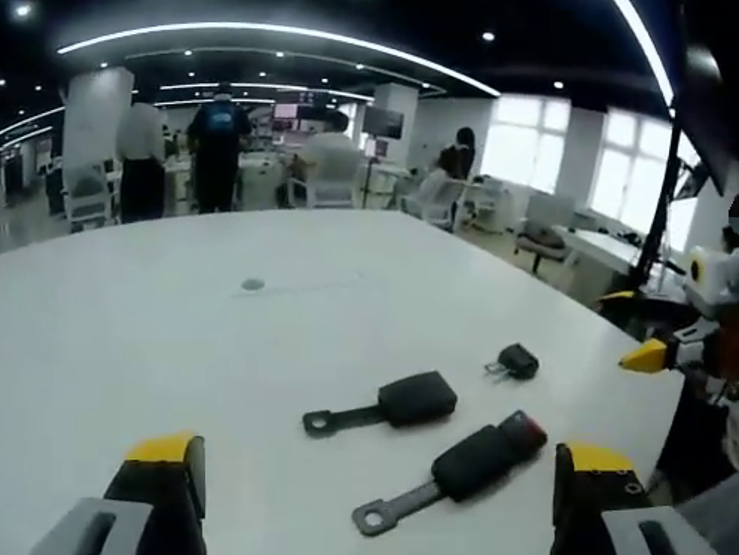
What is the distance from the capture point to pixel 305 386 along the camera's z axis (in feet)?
1.085

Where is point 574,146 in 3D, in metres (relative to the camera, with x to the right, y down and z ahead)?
(3.262, -2.159, 3.986)

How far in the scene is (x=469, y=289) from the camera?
0.661 m

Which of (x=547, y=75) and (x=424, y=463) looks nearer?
(x=424, y=463)

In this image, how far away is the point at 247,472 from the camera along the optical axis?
217 millimetres

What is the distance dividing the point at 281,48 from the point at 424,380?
5974mm

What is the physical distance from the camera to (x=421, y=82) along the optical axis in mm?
5708

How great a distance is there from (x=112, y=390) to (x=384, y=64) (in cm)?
642.1

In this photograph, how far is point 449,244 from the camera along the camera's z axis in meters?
0.982

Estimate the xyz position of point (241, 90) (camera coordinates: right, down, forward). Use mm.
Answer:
(-2541, -3795, 5167)

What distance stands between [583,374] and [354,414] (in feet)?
1.243

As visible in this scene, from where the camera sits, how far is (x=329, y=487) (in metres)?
0.219

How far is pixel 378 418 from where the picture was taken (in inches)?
11.72

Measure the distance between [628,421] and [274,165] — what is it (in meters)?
3.735

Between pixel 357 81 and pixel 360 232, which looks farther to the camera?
pixel 357 81

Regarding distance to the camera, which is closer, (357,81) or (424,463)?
(424,463)

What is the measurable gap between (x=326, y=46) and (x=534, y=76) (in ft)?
11.509

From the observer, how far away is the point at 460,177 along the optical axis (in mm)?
3554

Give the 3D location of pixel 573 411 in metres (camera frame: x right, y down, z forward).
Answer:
(0.271, 0.173, 0.328)

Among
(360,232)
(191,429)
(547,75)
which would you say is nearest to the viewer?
(191,429)

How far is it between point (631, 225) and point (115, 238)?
5209 millimetres

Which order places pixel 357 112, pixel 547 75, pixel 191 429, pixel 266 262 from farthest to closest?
pixel 357 112 > pixel 547 75 > pixel 266 262 > pixel 191 429

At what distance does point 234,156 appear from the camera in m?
2.621
